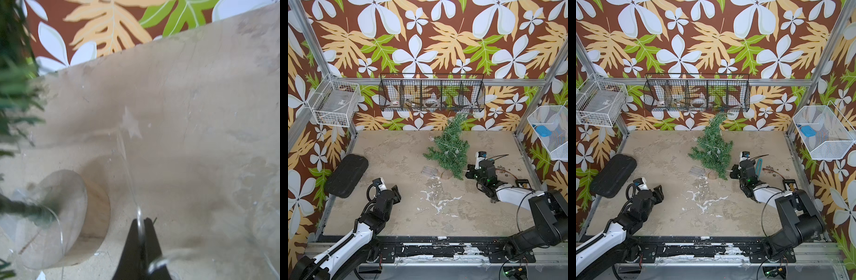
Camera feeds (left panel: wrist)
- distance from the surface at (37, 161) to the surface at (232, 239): 31.9 cm.
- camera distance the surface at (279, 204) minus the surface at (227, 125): -5.6 cm.
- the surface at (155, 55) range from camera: 33.5 cm.
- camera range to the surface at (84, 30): 38.0 cm.
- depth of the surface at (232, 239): 15.1 cm.
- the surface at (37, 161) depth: 29.4 cm.
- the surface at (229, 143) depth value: 19.6 cm.
